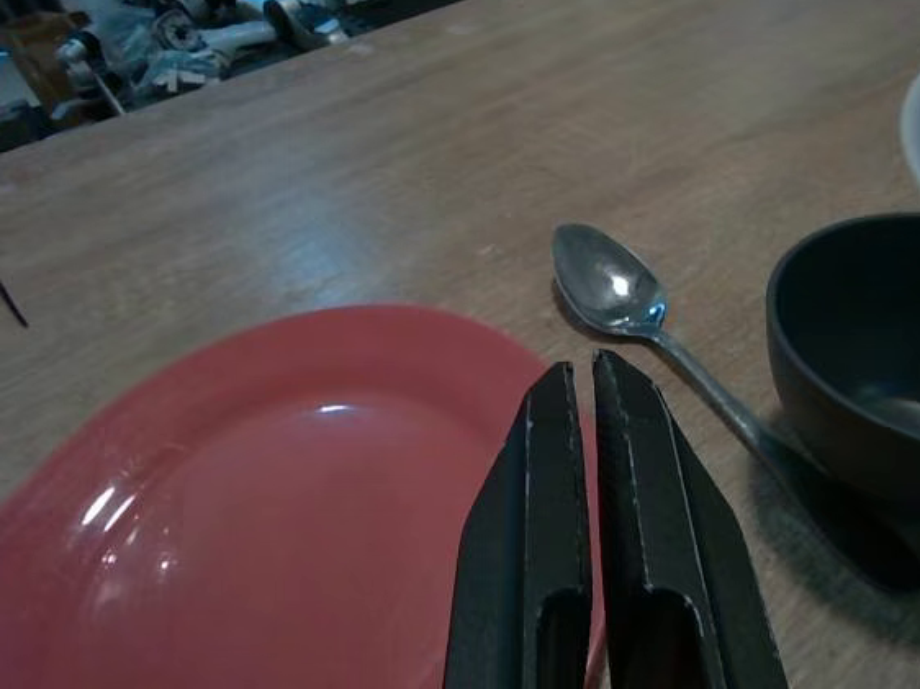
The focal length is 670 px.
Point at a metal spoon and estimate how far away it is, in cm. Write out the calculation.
Location: (613, 292)
Edge pixels: (555, 234), (911, 590)
Size in pixels = sqrt((911 - 555)^2 + (590 - 234)^2) = 503 px
True size: about 18.7 cm
Depth = focal length * true size / size in pixels = 670 * 18.7 / 503 = 24.9 cm
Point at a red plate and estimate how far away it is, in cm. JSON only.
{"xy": [249, 526], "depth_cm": 21.6}
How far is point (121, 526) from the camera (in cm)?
21.9
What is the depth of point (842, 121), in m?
0.37
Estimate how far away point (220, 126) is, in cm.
49.4
